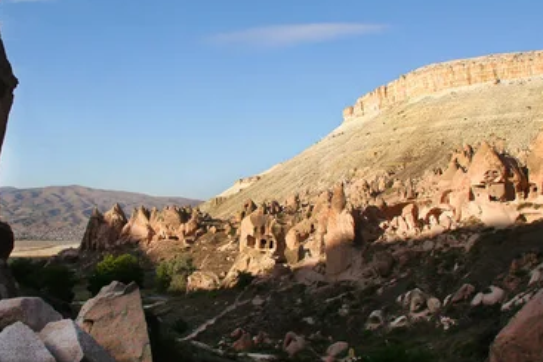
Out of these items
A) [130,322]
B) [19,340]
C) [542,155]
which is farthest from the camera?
[542,155]

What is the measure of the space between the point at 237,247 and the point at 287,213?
603 centimetres

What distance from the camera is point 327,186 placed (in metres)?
78.3

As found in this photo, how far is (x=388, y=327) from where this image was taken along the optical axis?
2547 cm

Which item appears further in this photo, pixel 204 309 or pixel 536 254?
pixel 204 309

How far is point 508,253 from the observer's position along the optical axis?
2539 centimetres

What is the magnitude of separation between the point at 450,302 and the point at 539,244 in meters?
3.50

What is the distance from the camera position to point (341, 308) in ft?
95.8

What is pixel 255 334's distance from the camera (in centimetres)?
2951

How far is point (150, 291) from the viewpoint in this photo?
46.8 m

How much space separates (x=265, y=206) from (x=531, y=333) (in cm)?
4693

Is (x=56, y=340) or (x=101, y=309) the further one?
(x=101, y=309)

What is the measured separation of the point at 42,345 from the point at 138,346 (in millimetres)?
2853

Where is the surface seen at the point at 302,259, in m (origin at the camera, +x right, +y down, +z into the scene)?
(1.54, 3.95, 37.33)

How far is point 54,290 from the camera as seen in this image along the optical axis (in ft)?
126

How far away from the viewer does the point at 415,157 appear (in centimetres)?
7710

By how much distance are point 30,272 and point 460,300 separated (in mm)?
27265

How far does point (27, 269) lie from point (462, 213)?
25527mm

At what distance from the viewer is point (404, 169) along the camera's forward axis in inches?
2883

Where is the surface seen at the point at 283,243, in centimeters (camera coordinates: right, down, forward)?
(62, 340, 4045)

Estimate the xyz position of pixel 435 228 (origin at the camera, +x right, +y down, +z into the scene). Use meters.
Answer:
(6.67, 1.94, 30.80)

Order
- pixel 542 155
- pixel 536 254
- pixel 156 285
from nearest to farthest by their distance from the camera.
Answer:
pixel 536 254
pixel 542 155
pixel 156 285

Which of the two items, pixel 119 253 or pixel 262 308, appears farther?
pixel 119 253
